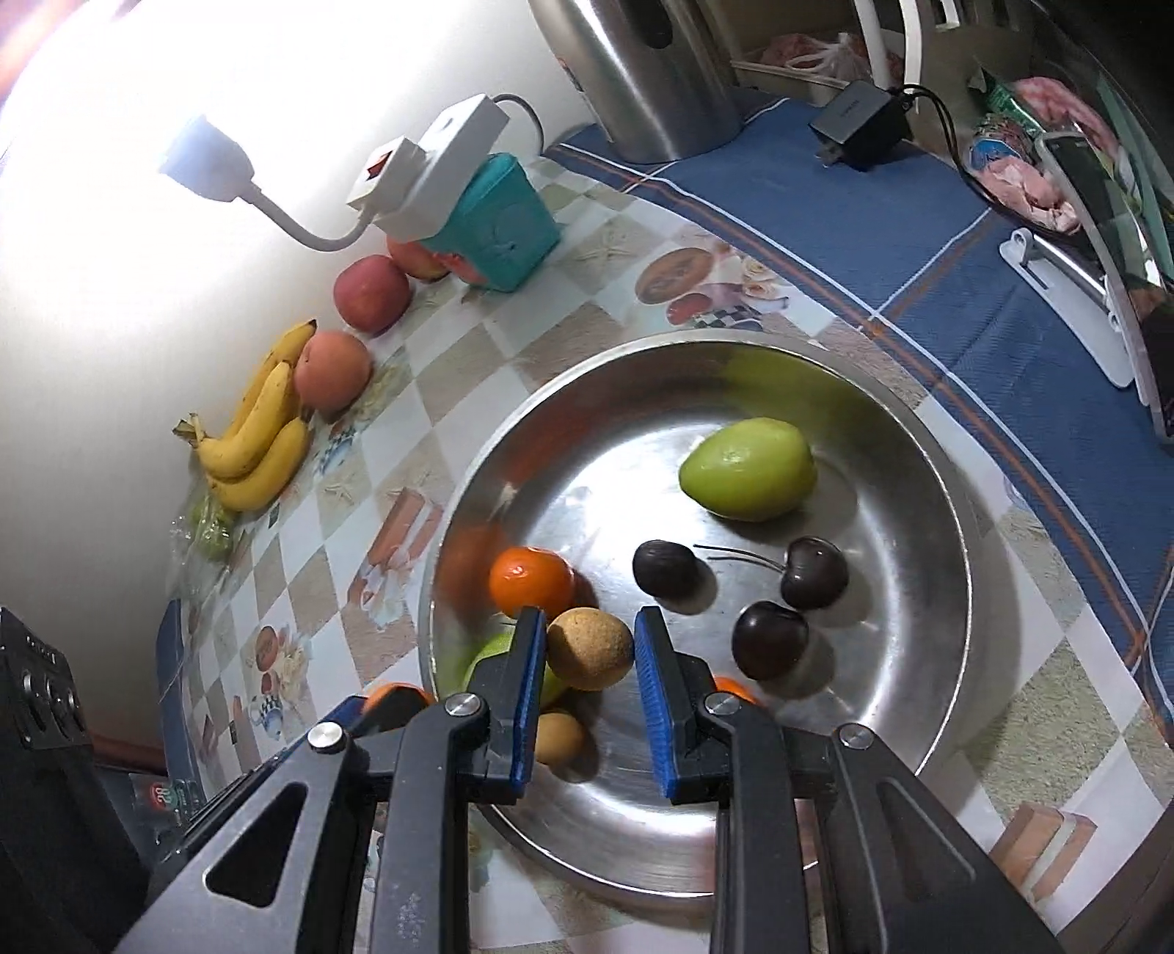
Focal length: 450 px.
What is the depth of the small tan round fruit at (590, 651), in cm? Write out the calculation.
Real size ≈ 2.4 cm
Opposite edges: (590, 607), (590, 690)
Size in pixels = 690 - 607 = 83 px
Distance from the camera = focal length × real size / size in pixels = 450 × 2.4 / 83 = 13.0 cm
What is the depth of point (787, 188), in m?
0.228
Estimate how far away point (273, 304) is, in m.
0.365
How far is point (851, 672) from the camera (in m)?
0.143
